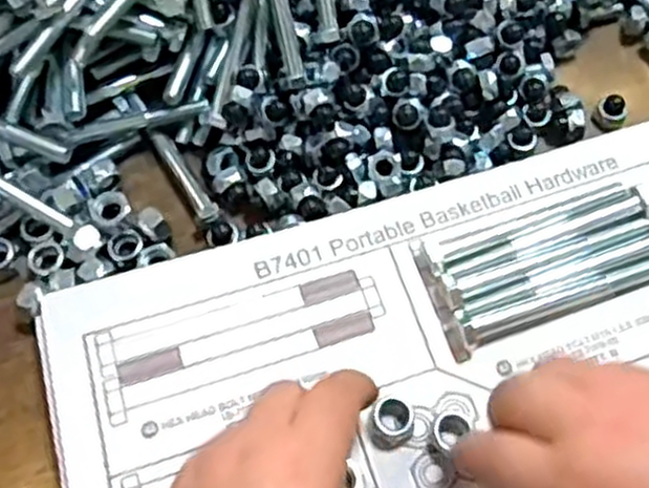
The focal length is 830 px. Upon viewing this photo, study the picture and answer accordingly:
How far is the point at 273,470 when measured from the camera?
0.28 m

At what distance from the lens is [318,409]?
0.30m

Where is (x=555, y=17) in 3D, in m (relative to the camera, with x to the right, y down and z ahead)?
(0.129, -0.126, 0.444)

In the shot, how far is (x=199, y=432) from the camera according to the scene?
1.190 feet

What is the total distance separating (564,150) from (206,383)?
21.0cm

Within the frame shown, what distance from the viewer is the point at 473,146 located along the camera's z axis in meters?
0.42

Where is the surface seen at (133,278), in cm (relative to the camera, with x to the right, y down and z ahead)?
(-8.7, 1.5, 39.2)

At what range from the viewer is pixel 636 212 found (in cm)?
38.9

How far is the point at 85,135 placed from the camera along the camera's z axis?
437 millimetres

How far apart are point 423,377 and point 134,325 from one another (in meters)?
0.13

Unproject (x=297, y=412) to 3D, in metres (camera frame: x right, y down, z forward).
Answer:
(-0.009, 0.057, 0.296)

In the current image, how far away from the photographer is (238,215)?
0.42 metres

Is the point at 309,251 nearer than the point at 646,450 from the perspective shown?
No

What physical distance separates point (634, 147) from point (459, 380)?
15.4cm

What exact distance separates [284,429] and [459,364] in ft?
0.36

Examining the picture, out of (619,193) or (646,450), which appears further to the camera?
(619,193)

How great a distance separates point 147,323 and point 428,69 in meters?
0.18

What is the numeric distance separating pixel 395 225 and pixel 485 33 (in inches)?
4.67

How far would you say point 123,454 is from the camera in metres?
0.36

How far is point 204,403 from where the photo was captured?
0.37 metres
